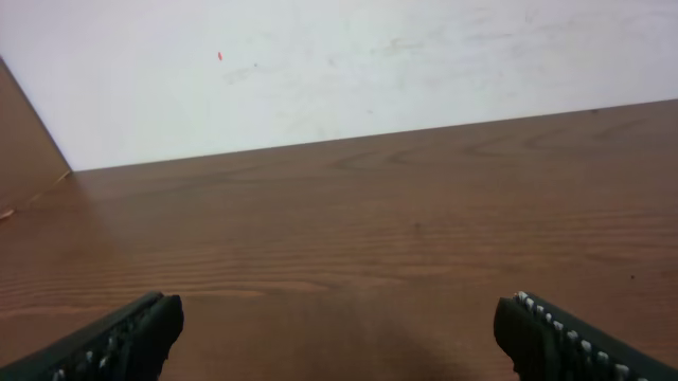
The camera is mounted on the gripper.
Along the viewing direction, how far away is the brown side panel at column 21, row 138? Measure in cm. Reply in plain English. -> Roughly 56.2 cm from the viewpoint.
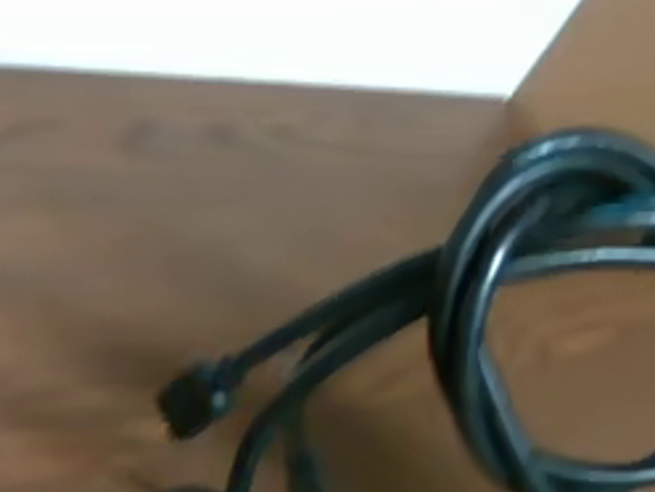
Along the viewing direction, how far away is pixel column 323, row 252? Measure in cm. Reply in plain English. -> Roughly 66.3 cm from the viewpoint.
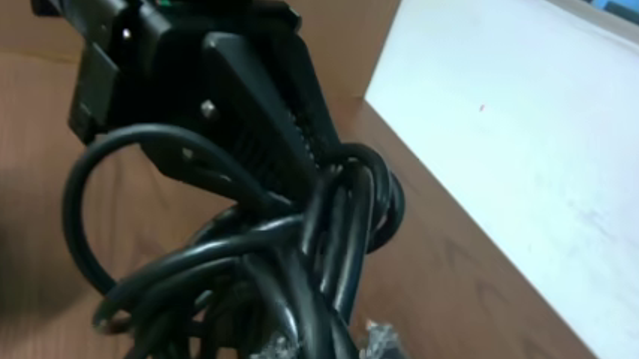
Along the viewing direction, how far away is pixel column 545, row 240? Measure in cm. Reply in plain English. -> Roughly 74.6 cm from the viewpoint.
